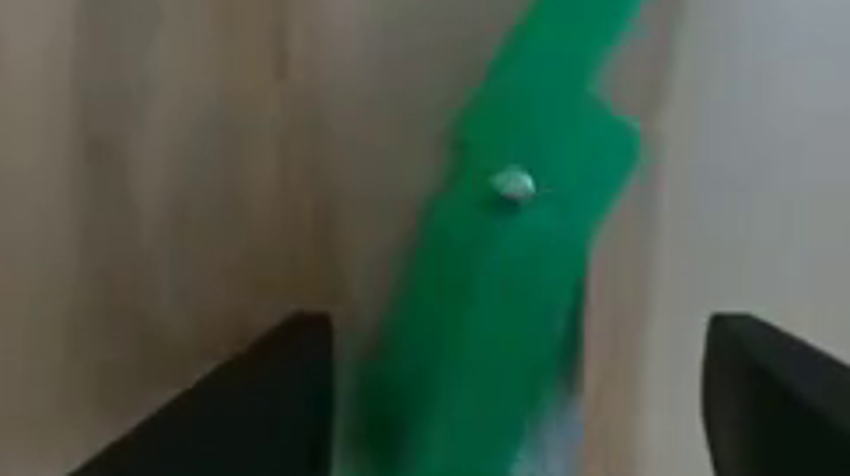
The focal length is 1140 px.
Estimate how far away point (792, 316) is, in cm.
13.5
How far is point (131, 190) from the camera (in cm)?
10.5
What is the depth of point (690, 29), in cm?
12.2
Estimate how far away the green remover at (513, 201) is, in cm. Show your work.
Actual size ≈ 1.5 cm
Opposite edges: (447, 175), (593, 234)
Size in the image = √((593 - 447)² + (234 - 175)²) = 157 px
Depth = focal length × actual size / size in the image = 1140 × 1.5 / 157 = 10.9 cm
